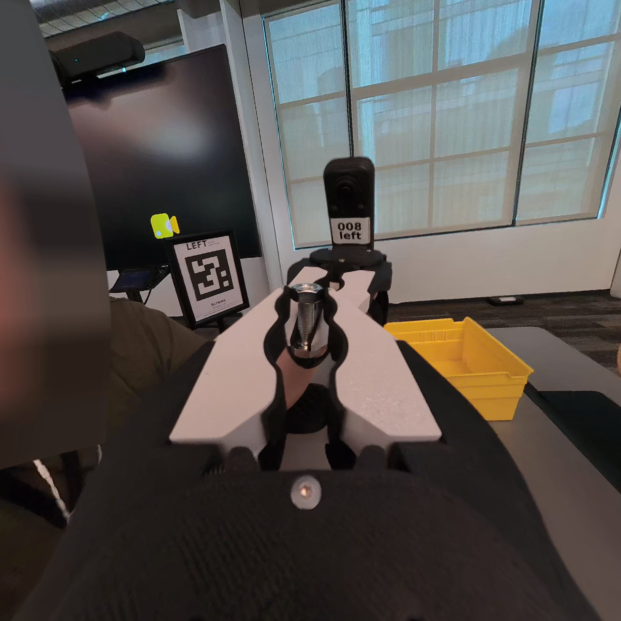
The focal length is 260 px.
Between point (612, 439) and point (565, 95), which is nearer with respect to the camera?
point (612, 439)

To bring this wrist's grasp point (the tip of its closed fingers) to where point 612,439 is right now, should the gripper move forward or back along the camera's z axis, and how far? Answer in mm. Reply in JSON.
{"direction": "forward", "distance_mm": 224}

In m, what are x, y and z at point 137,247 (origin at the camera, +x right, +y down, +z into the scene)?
(-1.059, -0.387, 1.596)

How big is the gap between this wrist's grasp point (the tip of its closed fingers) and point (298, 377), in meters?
0.285

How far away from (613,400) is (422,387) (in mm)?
618

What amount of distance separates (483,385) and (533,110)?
316.2 centimetres

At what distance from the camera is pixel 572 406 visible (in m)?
0.441

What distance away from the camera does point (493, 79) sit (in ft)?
7.439

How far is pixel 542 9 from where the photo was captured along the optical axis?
2.082 m

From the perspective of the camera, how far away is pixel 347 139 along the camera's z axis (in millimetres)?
2586

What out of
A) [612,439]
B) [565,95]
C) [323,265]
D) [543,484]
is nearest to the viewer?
[323,265]

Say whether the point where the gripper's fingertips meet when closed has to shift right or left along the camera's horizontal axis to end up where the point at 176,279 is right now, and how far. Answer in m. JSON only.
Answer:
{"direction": "left", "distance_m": 0.425}

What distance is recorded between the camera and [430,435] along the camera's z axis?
6.4 cm

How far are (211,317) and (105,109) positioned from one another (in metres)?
1.324

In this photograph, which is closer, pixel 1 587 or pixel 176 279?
pixel 1 587

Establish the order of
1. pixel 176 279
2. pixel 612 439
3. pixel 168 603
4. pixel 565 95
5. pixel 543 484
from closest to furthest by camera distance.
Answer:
pixel 168 603, pixel 543 484, pixel 612 439, pixel 176 279, pixel 565 95

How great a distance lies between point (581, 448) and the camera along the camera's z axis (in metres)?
0.371

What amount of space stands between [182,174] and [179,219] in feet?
0.779

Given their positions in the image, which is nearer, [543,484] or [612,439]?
[543,484]

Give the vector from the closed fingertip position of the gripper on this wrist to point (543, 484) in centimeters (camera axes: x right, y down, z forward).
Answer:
(29.8, 23.5, 17.9)

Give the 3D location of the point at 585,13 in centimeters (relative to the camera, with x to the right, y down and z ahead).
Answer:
(217.0, -234.3, 205.3)

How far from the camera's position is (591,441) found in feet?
1.240

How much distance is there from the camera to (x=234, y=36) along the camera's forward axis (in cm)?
214.3

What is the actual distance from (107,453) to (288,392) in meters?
0.374

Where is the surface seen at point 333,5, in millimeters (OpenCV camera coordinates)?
(201, -2641, 2259)

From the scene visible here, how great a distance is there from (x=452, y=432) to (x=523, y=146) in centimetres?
338.1

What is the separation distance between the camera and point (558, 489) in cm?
32.5
